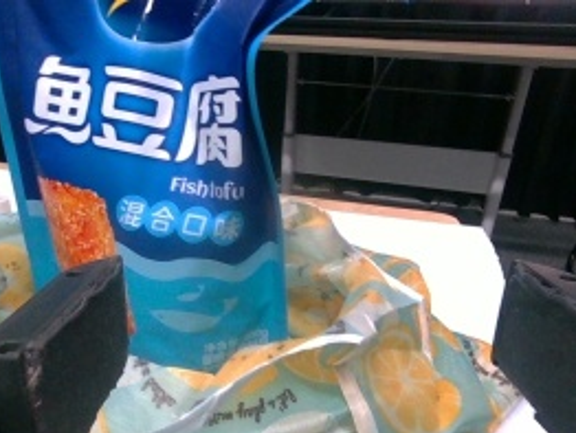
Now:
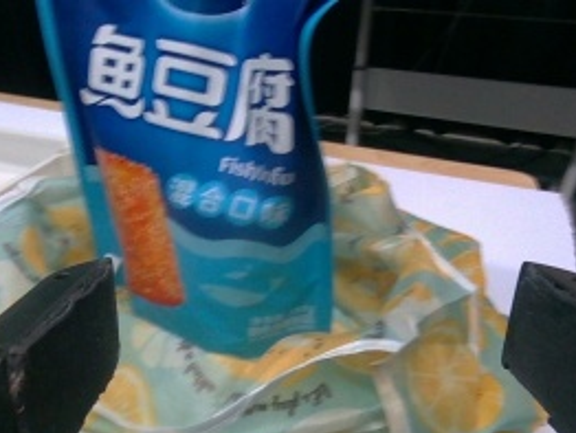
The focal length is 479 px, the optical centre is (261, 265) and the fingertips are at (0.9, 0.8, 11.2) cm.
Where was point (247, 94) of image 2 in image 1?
[196, 115]
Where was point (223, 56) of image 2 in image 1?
[170, 81]
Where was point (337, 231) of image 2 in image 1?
[286, 261]
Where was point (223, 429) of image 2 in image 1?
out of view
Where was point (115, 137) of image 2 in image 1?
[61, 165]
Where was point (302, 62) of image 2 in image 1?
[249, 80]
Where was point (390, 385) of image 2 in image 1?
[354, 386]
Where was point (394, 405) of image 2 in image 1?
[360, 406]
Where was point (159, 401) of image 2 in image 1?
[115, 422]
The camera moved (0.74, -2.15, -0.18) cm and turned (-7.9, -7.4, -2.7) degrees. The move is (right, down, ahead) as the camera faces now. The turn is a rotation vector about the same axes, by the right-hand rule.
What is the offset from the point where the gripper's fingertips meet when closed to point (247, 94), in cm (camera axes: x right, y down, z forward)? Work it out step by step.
Same point in image 1: (196, 115)
Lens distortion: small
With the camera's turn undone = (196, 115) rotated by (7.9, 7.4, 2.7) degrees = (266, 39)
Disparity in y = 39 − 94 = -55 px
Pixels from centre = 39 − 265 = -226 px
Depth = (focal length × move down − pixels from centre × move ahead) ÷ disparity = (479 × (-2.15) − (-226) × (-0.18)) ÷ (-55) = (-1029.85 − 40.68) ÷ (-55) = -1070.53 ÷ (-55) = 19.5 cm
Right of the camera = (x − centre x) × depth ÷ focal length = (247 − 261) × 19.5 ÷ 479 = -0.6 cm
Down from the camera = (y − centre y) × depth ÷ focal length = (94 − 265) × 19.5 ÷ 479 = -7.0 cm
Offset = (right, down, depth) − fingertips = (-0.6, -7.0, 19.5) − (0.9, 0.8, 11.2) = (-1.5, -7.8, 8.3) cm
Would closing now pinch that exact spot? no
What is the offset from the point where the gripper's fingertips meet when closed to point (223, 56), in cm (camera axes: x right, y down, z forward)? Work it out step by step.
Same point in image 1: (170, 81)
Lens distortion: small
With the camera's turn undone = (170, 81) rotated by (7.9, 7.4, 2.7) degrees = (240, 1)
Disparity in y = 1 − 56 = -55 px
Pixels from centre = 1 − 265 = -264 px
Depth = (focal length × move down − pixels from centre × move ahead) ÷ disparity = (479 × (-2.15) − (-264) × (-0.18)) ÷ (-55) = (-1029.85 − 47.52) ÷ (-55) = -1077.37 ÷ (-55) = 19.6 cm
Right of the camera = (x − centre x) × depth ÷ focal length = (223 − 261) × 19.6 ÷ 479 = -1.6 cm
Down from the camera = (y − centre y) × depth ÷ focal length = (56 − 265) × 19.6 ÷ 479 = -8.6 cm
Offset = (right, down, depth) − fingertips = (-1.6, -8.6, 19.6) − (0.9, 0.8, 11.2) = (-2.5, -9.4, 8.4) cm
Would closing now pinch that exact spot? no
